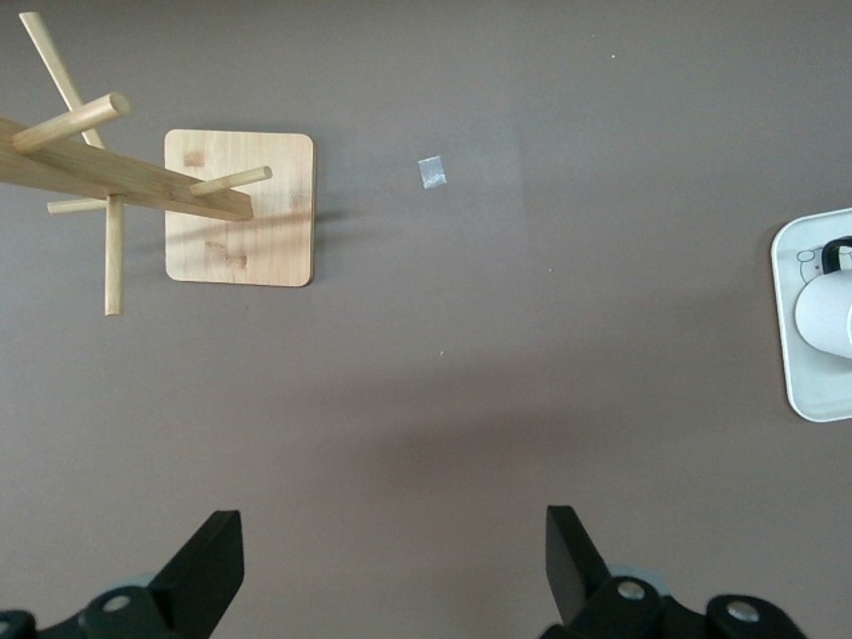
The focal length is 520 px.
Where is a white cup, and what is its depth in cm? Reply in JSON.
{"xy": [823, 305], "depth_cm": 51.3}
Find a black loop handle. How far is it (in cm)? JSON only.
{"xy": [832, 249], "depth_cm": 51.2}
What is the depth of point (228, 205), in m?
0.491
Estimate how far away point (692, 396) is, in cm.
55.6
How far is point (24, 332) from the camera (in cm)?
58.8
